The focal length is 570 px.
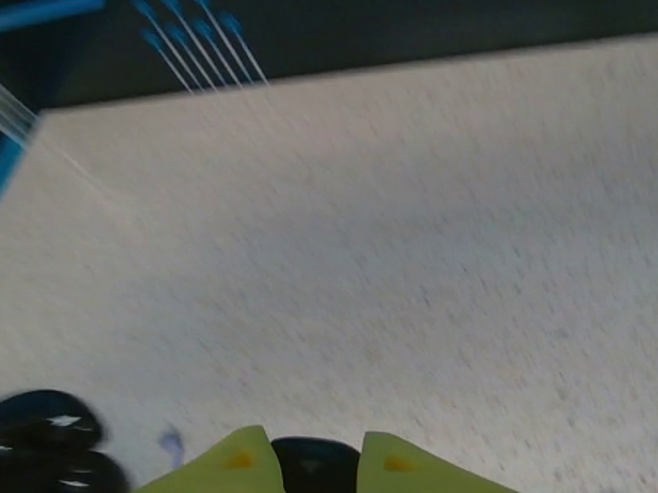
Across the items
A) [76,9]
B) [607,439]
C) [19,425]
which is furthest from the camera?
[76,9]

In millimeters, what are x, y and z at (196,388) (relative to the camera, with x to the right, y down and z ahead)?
(-117, 125, 498)

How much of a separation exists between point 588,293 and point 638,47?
0.243 m

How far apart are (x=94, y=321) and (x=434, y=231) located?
14.05 inches

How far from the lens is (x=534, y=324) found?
42.1cm

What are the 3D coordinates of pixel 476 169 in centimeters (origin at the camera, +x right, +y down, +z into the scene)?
(12.9, -6.7, 50.6)

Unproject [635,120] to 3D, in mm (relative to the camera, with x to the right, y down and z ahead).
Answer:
(251, -104, 473)

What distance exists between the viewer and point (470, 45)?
0.564 meters

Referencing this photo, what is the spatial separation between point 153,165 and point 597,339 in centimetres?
50.6

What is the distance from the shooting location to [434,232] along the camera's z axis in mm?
490

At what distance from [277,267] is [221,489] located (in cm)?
46.1

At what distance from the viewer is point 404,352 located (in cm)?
44.6

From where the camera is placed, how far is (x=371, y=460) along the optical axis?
8.0 cm

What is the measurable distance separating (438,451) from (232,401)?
0.581 feet

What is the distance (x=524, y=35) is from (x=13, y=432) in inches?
21.04

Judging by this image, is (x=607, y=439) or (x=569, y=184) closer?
(x=607, y=439)

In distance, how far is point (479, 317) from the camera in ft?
1.439

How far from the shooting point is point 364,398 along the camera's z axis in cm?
43.9

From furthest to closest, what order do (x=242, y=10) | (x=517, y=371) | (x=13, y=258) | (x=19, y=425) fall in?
1. (x=13, y=258)
2. (x=242, y=10)
3. (x=517, y=371)
4. (x=19, y=425)

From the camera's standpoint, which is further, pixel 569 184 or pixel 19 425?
pixel 569 184

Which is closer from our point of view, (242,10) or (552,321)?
(552,321)

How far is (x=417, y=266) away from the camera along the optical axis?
1.571ft

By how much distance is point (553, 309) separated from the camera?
0.421 m
